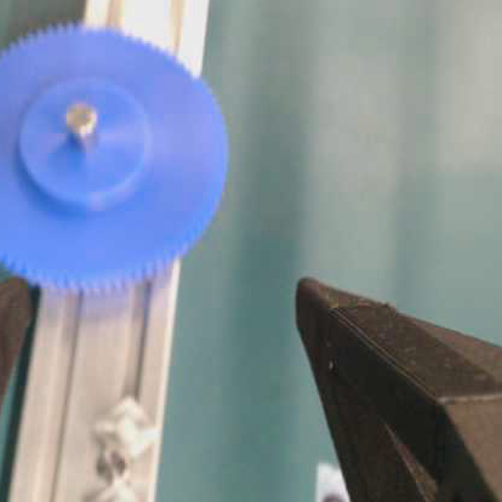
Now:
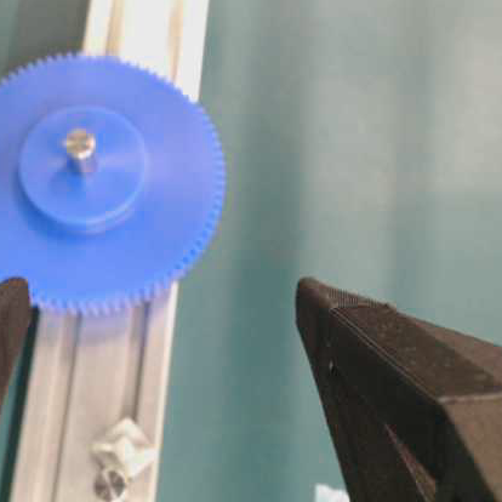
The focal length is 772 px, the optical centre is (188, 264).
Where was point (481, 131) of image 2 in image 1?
[492, 107]
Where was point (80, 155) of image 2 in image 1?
[81, 130]
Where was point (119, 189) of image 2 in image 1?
[121, 166]
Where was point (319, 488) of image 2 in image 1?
[320, 468]
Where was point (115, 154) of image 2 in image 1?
[118, 129]
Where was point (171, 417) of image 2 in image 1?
[173, 397]
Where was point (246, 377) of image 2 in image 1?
[249, 357]
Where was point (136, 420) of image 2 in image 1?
[138, 400]
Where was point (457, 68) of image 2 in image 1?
[468, 41]
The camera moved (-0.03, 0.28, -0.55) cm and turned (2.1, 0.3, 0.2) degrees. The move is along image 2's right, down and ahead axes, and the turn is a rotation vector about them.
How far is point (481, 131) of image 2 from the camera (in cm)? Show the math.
Same point in image 1: (492, 107)
Lens distortion: small
With the camera's turn undone = (492, 107) rotated by (-2.1, -0.3, -0.2) degrees = (485, 136)
Disparity in y = 136 − 131 = 5 px, too small to triangulate
Estimated depth ≈ 40.1 cm
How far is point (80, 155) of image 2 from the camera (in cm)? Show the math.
Same point in image 1: (81, 130)
Lens distortion: small
With the camera's turn undone = (81, 130) rotated by (-2.1, -0.3, -0.2) degrees = (77, 159)
Disparity in y = 159 − 155 = 4 px, too small to triangulate
Estimated depth ≈ 30.3 cm
